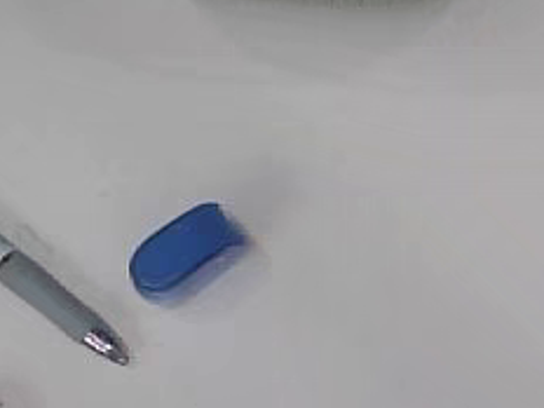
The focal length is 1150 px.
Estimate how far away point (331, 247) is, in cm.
42.2
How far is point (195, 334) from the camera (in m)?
0.416
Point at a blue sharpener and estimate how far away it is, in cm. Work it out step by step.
Position in the image: (200, 233)
Edge pixels: (136, 288), (226, 217)
Apparent size = sqrt((226 - 136)^2 + (288 - 217)^2) = 115 px
Physical size ≈ 3.9 cm
Distance = focal length * physical size / apparent size = 1150 * 3.9 / 115 = 39.0 cm
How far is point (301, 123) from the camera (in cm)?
42.8
